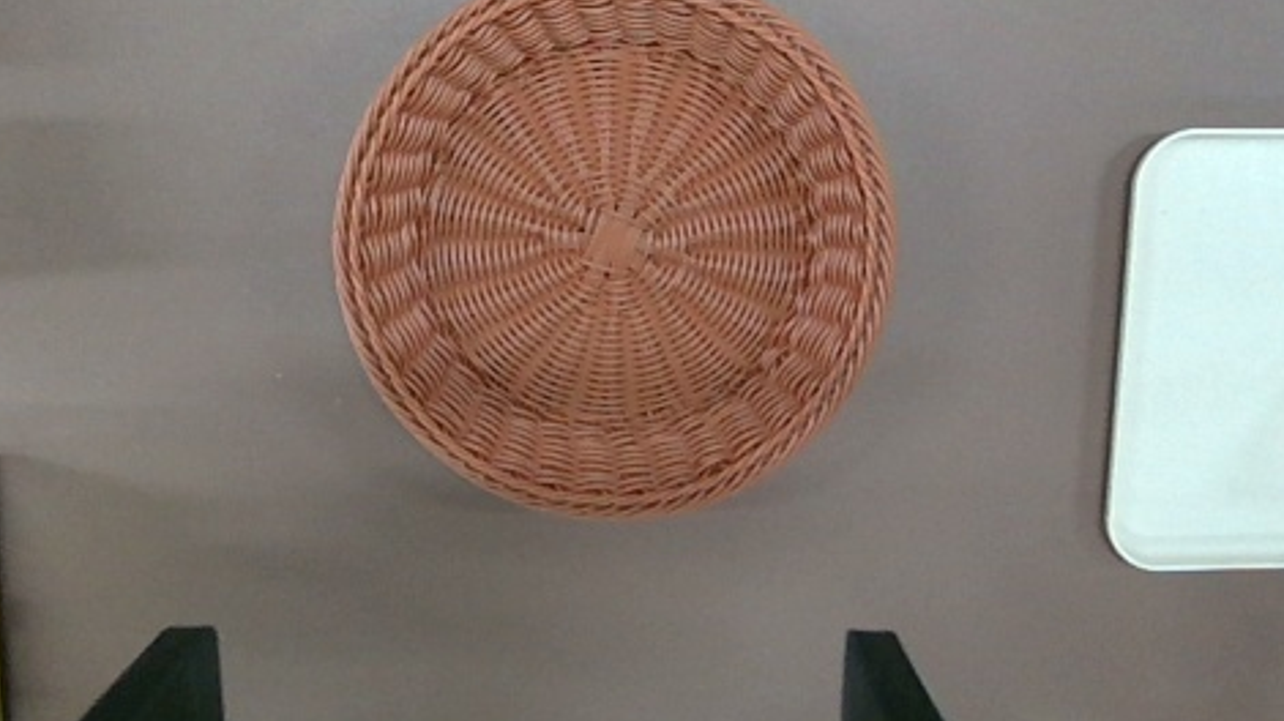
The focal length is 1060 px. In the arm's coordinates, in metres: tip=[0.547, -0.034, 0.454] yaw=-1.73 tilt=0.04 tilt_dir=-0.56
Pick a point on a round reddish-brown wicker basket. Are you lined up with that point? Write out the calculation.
Round reddish-brown wicker basket: pixel (616, 225)
Where the gripper would land: (582, 296)
Offset right in the picture ~ 0.020 m
Offset up in the picture ~ 0.040 m
Picture right, in the arm's axes = (cos(yaw), sin(yaw)) = (cos(-1.73), sin(-1.73)) = (-0.159, -0.987)
Picture up, in the arm's axes = (-sin(yaw), cos(yaw)) = (0.987, -0.159)
Move = offset right * picture right + offset up * picture up = 0.020 * (-0.159, -0.987) + 0.040 * (0.987, -0.159) = (0.036, -0.026) m
Goal = tip + move = (0.547, -0.034) + (0.036, -0.026) = (0.583, -0.060) m
Length of the move = sqrt(0.036**2 + (-0.026)**2) = 0.044 m
Lined up (within 0.02 m)? 0.044 >= 0.02, so no
